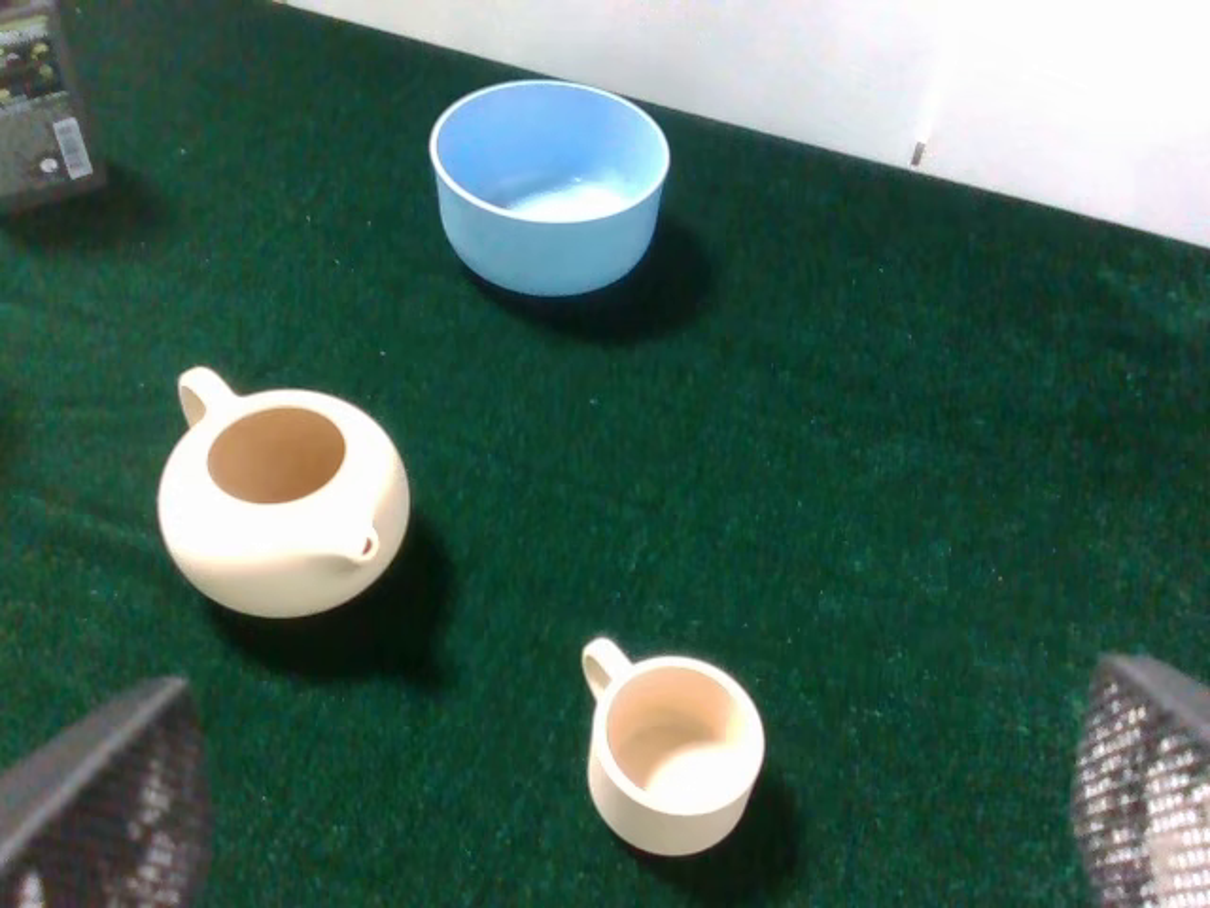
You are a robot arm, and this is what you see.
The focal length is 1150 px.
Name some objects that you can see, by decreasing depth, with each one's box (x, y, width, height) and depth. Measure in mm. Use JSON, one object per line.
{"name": "blue bowl", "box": [429, 79, 240, 218], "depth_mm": 612}
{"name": "dark box", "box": [0, 0, 104, 212], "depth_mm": 564}
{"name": "beige cup", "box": [582, 637, 182, 218], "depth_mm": 409}
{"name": "cream teapot", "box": [157, 367, 253, 252], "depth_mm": 394}

